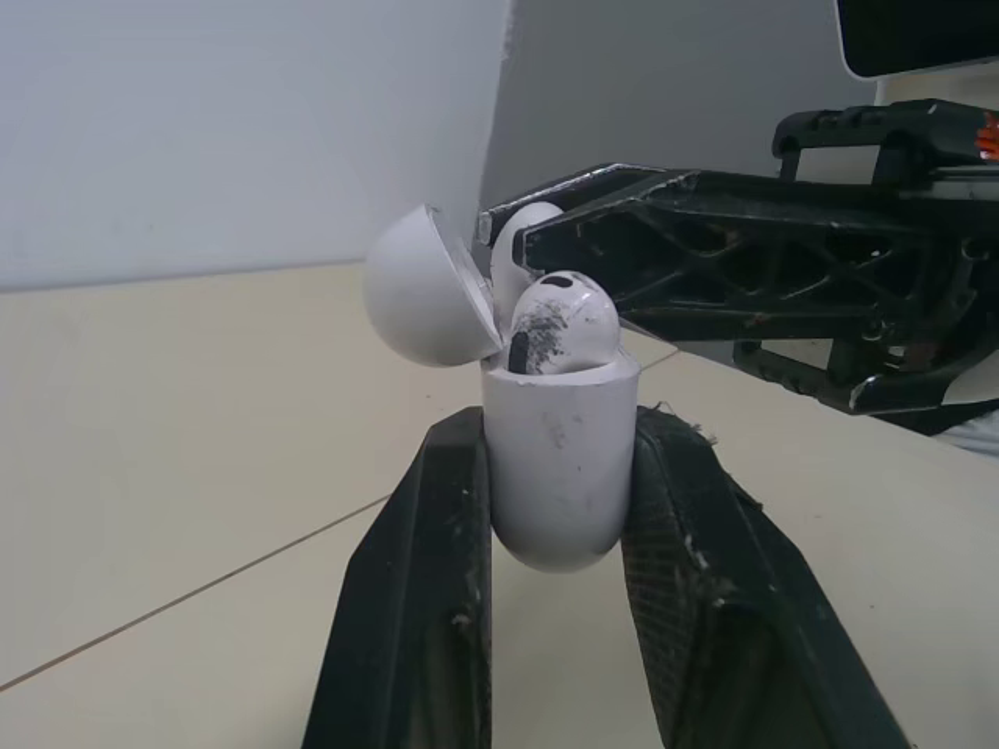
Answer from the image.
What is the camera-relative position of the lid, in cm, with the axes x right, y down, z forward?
(-0.9, -1.0, 7.3)

